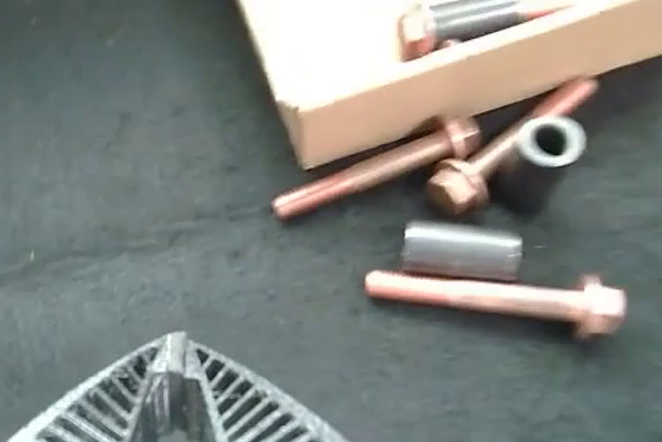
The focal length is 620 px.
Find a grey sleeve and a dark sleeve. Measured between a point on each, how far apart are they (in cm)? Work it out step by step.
Grey sleeve: at (551, 143), depth: about 19.8 cm
Dark sleeve: at (461, 250), depth: about 19.6 cm
Gap in the image plane: about 4.4 cm
Depth gap = 19.8 - 19.6 = 0.2 cm
Straight-line distance = sqrt(gap in the image plane^2 + depth gap^2) = sqrt(4.4^2 + 0.2^2) = 4.4 cm
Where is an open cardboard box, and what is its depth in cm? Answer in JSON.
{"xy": [382, 90], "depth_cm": 20.3}
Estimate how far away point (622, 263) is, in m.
0.198
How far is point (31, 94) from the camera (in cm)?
27.6
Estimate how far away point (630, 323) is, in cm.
19.1
